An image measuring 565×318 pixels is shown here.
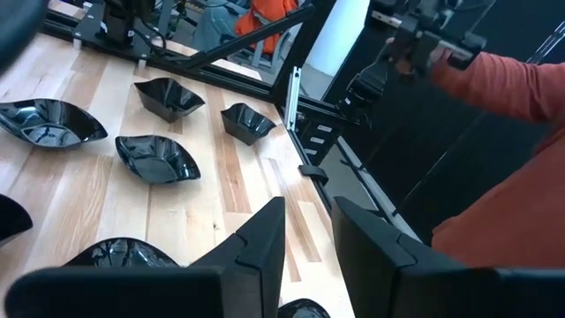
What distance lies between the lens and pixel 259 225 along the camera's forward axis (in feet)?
0.26

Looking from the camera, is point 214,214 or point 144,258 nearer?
point 144,258

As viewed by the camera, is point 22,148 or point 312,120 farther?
point 312,120

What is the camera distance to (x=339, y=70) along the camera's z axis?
316.0 centimetres

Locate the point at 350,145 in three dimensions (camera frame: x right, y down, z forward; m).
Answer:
(0.651, -0.162, 2.803)

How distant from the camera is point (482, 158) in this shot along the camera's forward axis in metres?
1.79

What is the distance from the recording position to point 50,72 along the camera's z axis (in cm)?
43.0

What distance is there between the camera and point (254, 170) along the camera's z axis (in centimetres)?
47.7

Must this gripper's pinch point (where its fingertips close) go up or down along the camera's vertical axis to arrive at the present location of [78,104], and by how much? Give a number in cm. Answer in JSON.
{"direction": "up", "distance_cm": 10.1}

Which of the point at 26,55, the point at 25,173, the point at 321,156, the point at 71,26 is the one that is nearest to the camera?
the point at 25,173

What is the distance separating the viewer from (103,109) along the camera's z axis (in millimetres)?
420

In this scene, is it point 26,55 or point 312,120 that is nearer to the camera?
point 26,55

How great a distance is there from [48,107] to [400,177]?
2288 millimetres

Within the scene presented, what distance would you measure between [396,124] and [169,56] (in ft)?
6.96

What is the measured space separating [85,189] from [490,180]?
6.751ft

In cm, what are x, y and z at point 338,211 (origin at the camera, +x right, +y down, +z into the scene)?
(1.8, 1.7, 9.6)

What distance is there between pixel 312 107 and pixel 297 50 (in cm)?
16.3

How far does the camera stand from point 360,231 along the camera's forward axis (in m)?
0.08

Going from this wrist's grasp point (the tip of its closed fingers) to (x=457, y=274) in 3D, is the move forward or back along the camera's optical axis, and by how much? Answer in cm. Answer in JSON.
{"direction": "back", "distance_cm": 6.8}

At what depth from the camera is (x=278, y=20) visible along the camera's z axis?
1.958 ft

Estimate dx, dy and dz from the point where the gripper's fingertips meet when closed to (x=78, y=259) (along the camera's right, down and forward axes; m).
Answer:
(-0.178, 0.060, 0.121)

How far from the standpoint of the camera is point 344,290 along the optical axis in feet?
1.20

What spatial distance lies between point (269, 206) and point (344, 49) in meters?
3.58

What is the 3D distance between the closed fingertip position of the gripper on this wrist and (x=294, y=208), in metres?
0.34

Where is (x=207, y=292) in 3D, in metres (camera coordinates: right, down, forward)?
(-0.010, 0.016, 0.035)

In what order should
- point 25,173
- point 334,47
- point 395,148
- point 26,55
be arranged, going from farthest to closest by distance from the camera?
point 334,47 → point 395,148 → point 26,55 → point 25,173

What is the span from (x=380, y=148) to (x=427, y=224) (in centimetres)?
73.8
